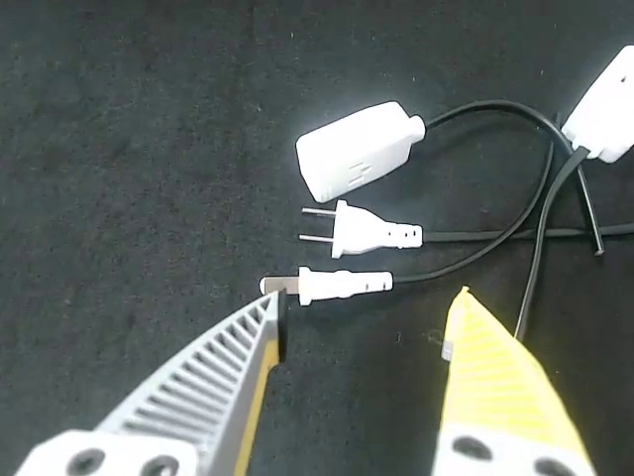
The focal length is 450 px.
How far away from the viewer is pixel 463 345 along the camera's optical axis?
10.6cm

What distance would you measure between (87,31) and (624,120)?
10.97 inches

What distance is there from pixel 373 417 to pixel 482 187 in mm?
111

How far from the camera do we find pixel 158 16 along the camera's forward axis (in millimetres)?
260

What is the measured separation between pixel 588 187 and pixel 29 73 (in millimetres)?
293

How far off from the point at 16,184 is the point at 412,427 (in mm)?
215

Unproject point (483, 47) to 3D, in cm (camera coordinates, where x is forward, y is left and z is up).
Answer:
(23.6, -9.2, 9.6)

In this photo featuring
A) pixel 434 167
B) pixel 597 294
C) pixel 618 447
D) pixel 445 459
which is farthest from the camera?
pixel 434 167

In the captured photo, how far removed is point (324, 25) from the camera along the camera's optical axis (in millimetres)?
249

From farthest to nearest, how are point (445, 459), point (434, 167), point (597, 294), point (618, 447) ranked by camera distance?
point (434, 167) → point (597, 294) → point (618, 447) → point (445, 459)

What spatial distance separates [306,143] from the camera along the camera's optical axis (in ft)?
0.626

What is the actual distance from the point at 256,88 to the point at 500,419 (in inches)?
7.80

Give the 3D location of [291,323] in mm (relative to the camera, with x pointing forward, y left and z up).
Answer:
(189, 6, -38)

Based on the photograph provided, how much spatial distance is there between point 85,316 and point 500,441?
17.7cm

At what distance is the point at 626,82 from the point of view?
197 millimetres

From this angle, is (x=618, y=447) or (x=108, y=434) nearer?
(x=108, y=434)

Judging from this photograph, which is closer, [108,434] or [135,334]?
[108,434]

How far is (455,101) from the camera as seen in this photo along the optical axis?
225 millimetres

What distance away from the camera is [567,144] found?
207 mm

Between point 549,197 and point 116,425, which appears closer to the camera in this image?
point 116,425

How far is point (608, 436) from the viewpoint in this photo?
0.542ft

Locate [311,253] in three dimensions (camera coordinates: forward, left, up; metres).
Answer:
(0.200, -0.002, -0.009)

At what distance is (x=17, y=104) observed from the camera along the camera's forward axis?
0.243 m
